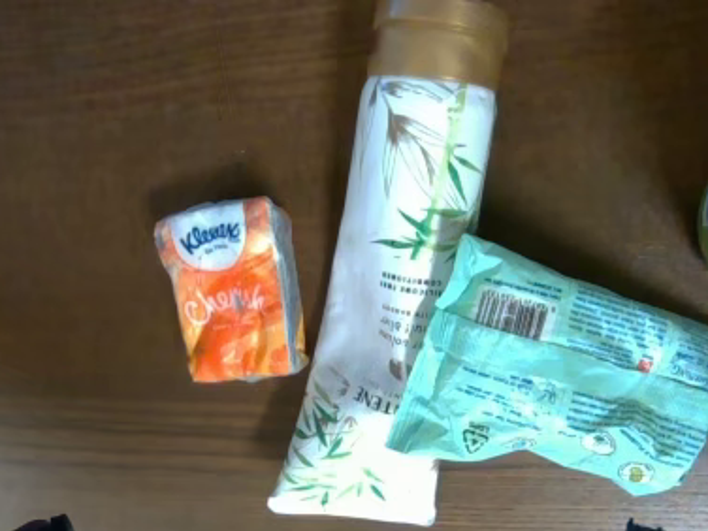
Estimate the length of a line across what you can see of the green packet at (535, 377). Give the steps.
True size ≈ 11.3 cm
Opposite edges: (423, 339), (707, 436)
Size in pixels = √((707 - 423)² + (436 - 339)²) = 300 px
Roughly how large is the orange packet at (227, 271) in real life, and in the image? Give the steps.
True size ≈ 7.4 cm
Opposite edges: (218, 204), (242, 379)
Size in pixels = √((242 - 218)² + (379 - 204)²) = 177 px
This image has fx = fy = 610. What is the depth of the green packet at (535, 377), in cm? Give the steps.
Distance = focal length · true size / size in pixels = 610 · 11.3 / 300 = 23.0 cm
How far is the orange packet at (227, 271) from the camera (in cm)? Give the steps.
Distance = focal length · true size / size in pixels = 610 · 7.4 / 177 = 25.5 cm
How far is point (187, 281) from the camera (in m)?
0.261
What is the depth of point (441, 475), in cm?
28.0
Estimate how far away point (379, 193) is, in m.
0.223
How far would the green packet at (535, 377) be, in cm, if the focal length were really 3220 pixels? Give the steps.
Distance = focal length · true size / size in pixels = 3220 · 11.3 / 300 = 121.3 cm
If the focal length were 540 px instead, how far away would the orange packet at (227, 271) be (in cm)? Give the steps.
Distance = focal length · true size / size in pixels = 540 · 7.4 / 177 = 22.6 cm
